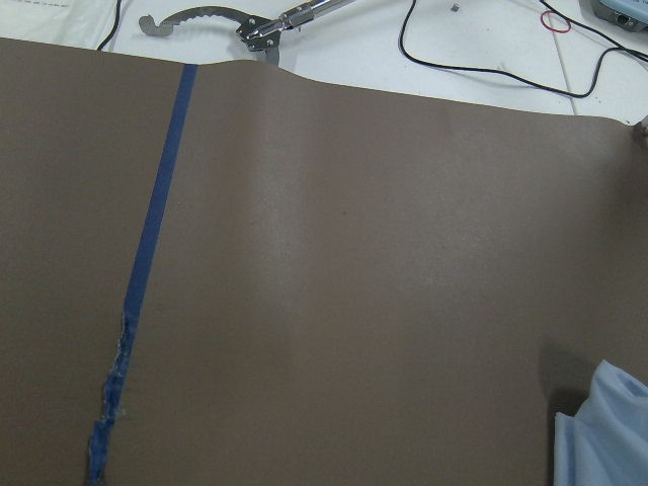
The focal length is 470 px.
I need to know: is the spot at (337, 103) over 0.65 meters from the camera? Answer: no
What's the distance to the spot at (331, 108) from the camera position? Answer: 35.6 centimeters
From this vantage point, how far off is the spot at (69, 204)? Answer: 29.1 centimeters
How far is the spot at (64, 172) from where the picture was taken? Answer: 30.1 centimeters
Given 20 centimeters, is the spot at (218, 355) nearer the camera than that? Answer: no
